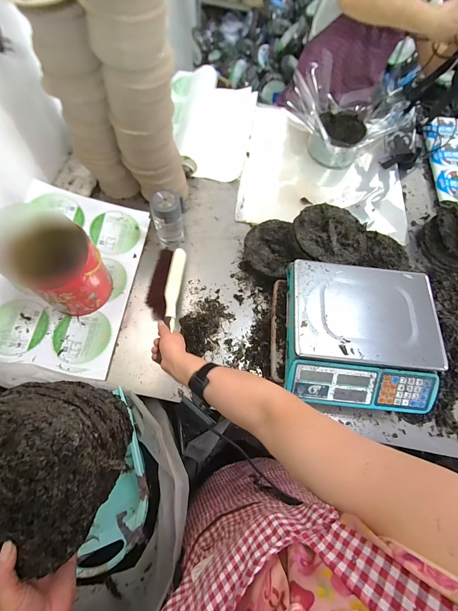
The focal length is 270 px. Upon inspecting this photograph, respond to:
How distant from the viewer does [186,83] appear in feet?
3.451

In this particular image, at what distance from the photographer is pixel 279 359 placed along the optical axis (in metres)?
0.650

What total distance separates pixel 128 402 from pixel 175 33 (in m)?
1.459

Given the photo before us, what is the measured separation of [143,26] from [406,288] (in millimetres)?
730

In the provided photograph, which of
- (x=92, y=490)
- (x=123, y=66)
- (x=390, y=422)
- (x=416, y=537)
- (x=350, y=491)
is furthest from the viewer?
(x=390, y=422)

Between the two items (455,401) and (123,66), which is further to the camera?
(455,401)

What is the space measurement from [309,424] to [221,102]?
1.165 m

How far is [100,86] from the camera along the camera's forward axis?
594 millimetres

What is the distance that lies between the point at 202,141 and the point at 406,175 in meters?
0.792

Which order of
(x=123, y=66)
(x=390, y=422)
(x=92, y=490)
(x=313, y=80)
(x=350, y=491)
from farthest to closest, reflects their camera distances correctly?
(x=313, y=80) > (x=390, y=422) > (x=123, y=66) > (x=92, y=490) > (x=350, y=491)

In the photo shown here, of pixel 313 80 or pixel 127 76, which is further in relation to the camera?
pixel 313 80

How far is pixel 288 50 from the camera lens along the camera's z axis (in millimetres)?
1573

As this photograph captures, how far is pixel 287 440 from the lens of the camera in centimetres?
32.3

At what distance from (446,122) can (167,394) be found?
1.453m

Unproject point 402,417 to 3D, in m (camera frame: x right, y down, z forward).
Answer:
(0.422, 0.273, 0.662)

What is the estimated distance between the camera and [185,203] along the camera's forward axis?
885 mm

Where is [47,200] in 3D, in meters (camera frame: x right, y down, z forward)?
(-0.501, -0.290, 0.750)

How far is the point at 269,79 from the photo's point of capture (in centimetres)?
163.5

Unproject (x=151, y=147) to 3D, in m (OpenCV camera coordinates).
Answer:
(-0.192, -0.389, 0.671)

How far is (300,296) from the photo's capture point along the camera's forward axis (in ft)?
1.996

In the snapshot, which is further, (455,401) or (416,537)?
(455,401)

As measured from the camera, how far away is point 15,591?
29.9cm

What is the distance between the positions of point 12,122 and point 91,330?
0.520 meters
